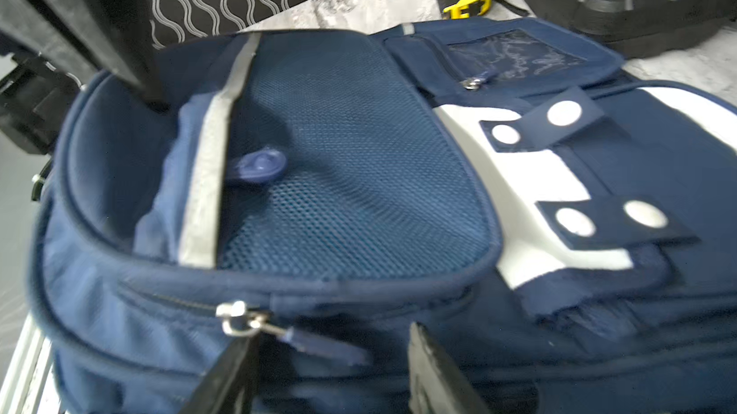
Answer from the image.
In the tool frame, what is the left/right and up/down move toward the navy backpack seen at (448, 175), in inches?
Right: 2.0 in; up: 1.1 in

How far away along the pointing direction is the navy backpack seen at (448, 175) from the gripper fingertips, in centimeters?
5.8 cm

